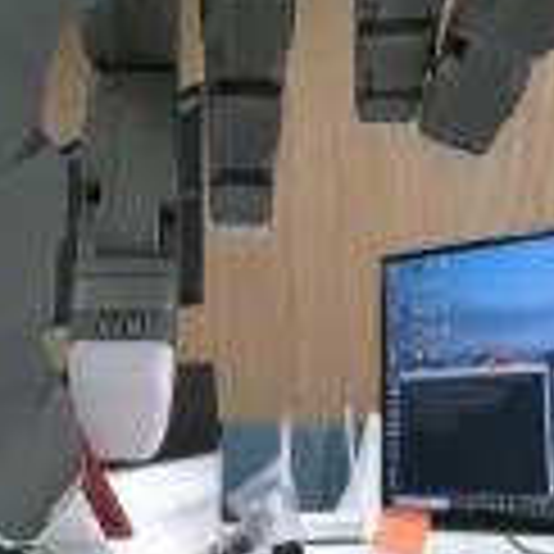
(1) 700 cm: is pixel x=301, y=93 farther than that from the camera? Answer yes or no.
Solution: No.
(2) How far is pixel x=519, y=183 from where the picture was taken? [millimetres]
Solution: 2561 mm.
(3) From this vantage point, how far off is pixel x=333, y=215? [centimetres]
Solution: 281 cm.
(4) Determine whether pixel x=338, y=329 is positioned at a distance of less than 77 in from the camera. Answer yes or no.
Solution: No.
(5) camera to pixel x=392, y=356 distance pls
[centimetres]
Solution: 102 cm.
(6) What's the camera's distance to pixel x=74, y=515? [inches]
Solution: 38 in.
